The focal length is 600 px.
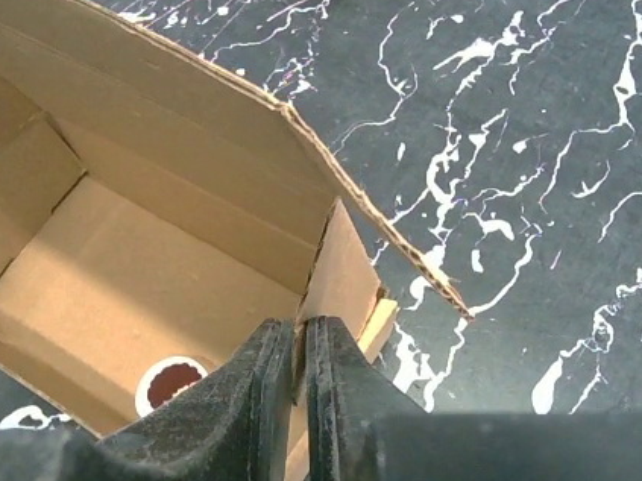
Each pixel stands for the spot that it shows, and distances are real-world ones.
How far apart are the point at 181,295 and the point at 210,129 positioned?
0.127 meters

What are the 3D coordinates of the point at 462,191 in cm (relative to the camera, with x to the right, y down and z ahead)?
(6.9, -2.4, 29.1)

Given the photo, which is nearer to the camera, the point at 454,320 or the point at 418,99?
the point at 454,320

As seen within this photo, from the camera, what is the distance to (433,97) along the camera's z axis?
31.7 cm

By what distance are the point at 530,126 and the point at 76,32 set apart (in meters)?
0.224

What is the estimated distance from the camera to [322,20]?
0.346 meters

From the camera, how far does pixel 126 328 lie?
0.901 ft

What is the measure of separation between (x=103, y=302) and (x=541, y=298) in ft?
0.659

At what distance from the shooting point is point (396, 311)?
0.249 m

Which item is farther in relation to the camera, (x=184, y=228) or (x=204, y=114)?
(x=184, y=228)

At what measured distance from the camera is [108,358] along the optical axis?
0.884 feet

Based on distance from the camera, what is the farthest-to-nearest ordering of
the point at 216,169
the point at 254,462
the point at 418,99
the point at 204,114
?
the point at 418,99, the point at 216,169, the point at 204,114, the point at 254,462

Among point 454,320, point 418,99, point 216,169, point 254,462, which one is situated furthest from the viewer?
point 418,99

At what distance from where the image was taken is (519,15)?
1.104 feet

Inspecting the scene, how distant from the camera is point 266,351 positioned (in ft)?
0.377

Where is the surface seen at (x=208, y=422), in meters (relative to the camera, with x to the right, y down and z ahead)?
(-0.015, 0.025, 0.080)

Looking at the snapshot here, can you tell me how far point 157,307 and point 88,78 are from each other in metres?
0.122

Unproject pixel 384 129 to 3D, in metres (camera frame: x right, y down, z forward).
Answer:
(0.033, -0.057, 0.310)

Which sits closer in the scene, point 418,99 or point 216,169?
point 216,169

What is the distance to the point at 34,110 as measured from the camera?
0.255 metres

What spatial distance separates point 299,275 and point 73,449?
0.210 meters

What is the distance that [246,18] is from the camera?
351 mm

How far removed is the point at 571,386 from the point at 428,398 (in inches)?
2.37
